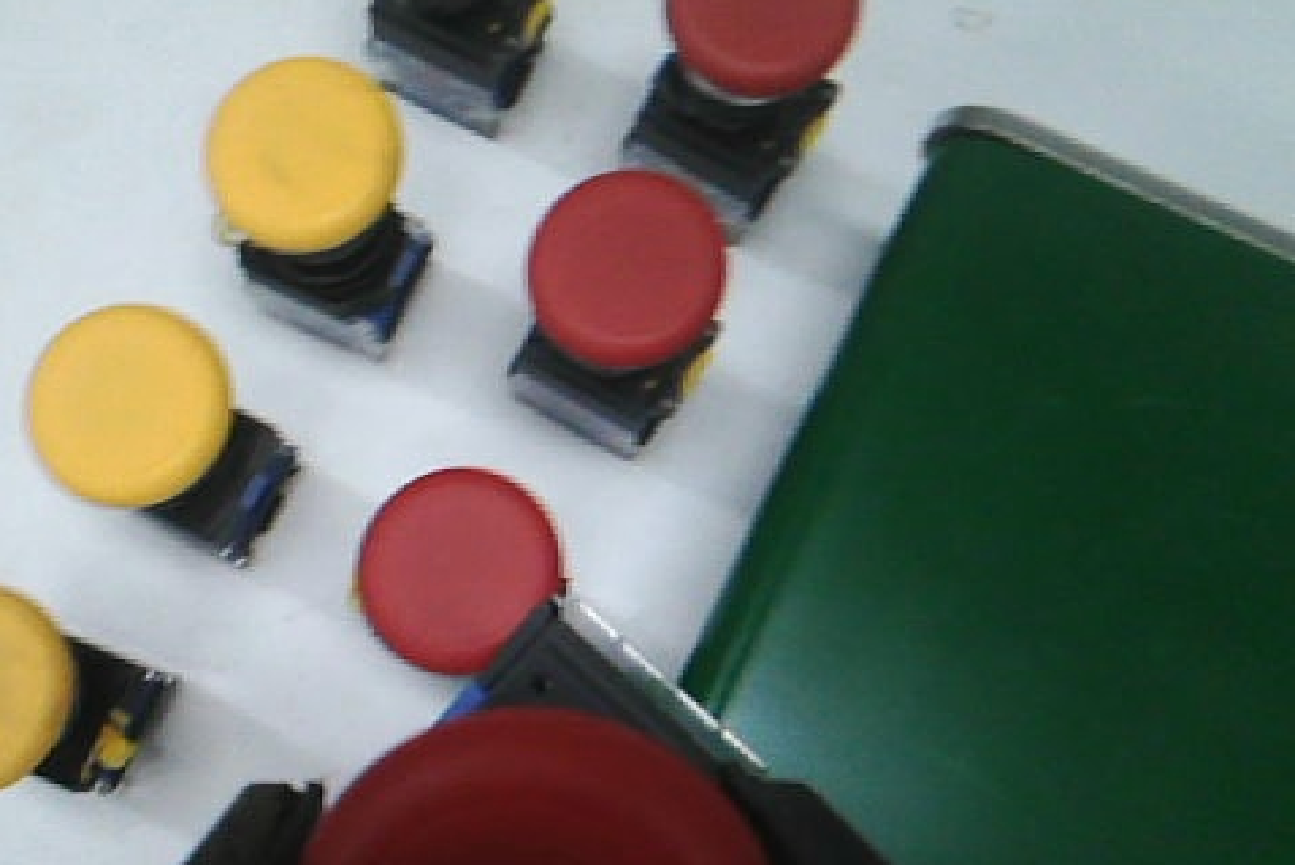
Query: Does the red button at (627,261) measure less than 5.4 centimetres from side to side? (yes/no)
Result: yes
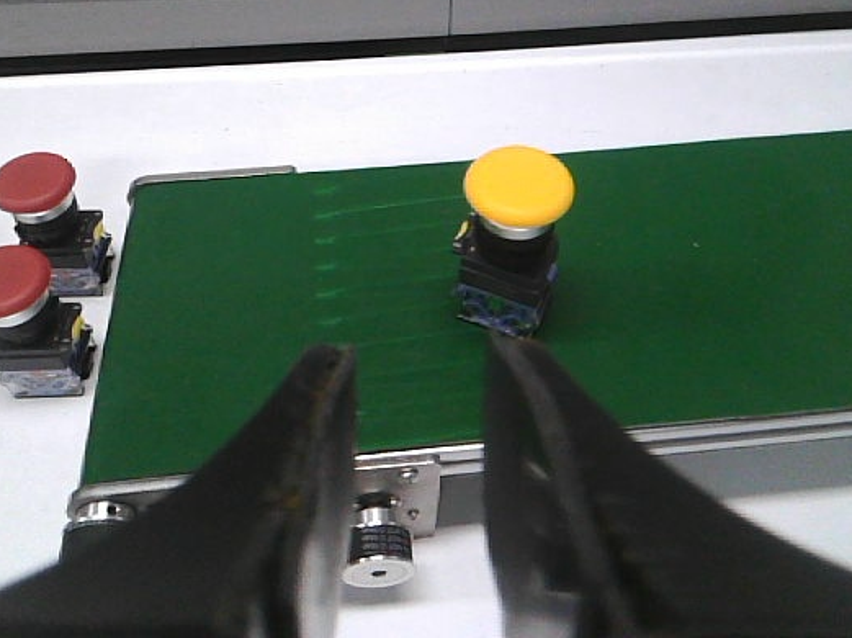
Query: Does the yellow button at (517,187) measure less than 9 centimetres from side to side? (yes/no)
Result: yes
